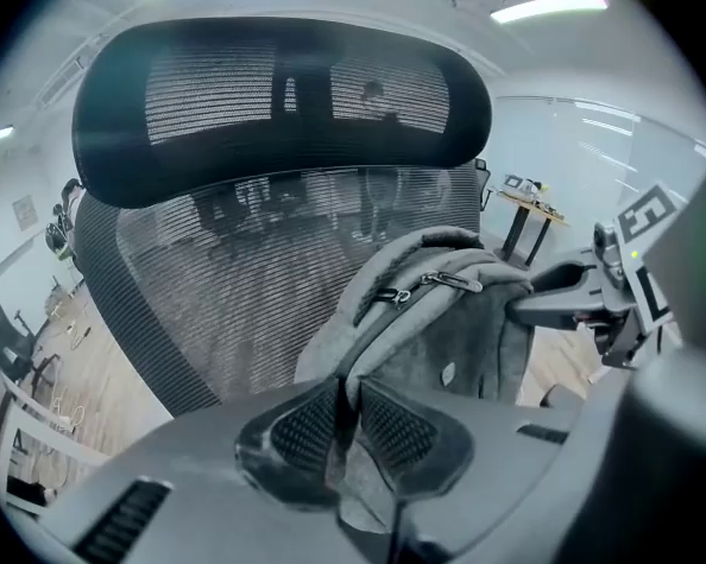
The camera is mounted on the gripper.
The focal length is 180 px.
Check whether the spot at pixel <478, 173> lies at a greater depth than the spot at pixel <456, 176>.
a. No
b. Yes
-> b.
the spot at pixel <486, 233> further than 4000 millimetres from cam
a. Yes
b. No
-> b.
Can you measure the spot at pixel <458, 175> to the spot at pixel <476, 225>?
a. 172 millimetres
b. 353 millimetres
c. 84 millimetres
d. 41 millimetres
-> c.
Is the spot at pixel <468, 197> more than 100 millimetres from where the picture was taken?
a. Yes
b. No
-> a.
